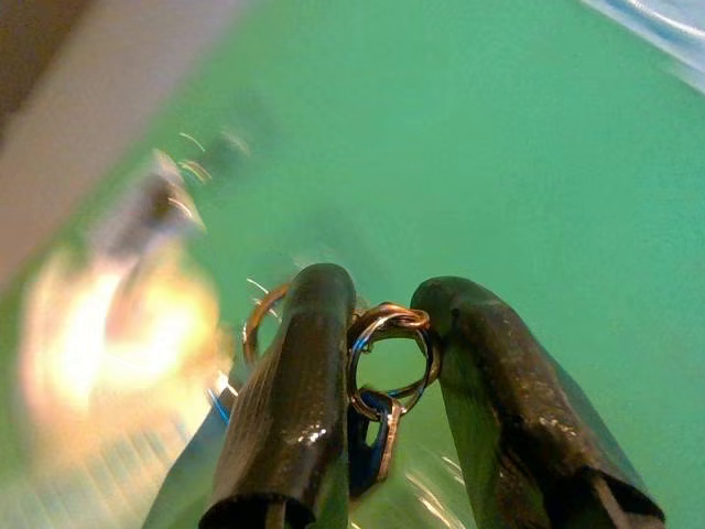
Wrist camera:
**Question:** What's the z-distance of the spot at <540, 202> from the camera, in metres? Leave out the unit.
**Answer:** 0.192

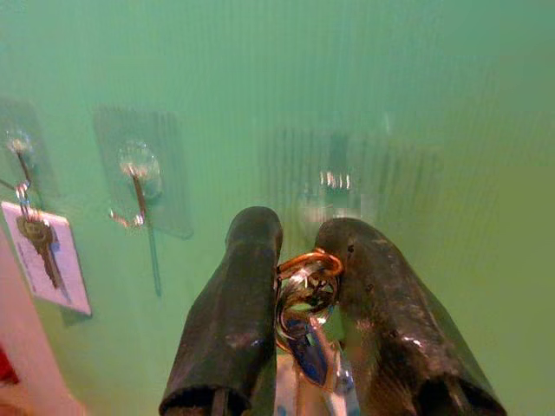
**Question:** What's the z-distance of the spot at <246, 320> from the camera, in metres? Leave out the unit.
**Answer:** 0.060

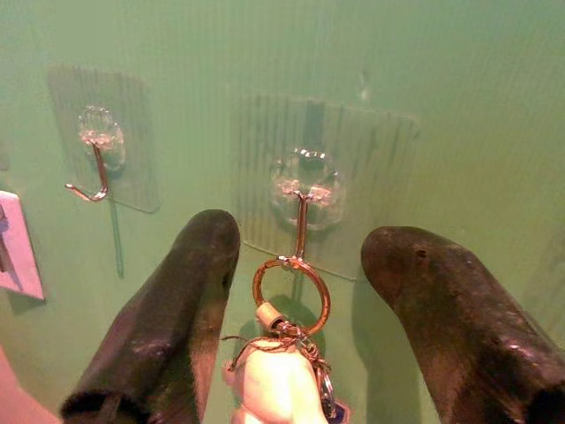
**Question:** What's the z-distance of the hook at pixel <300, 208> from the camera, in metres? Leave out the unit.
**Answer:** 0.121

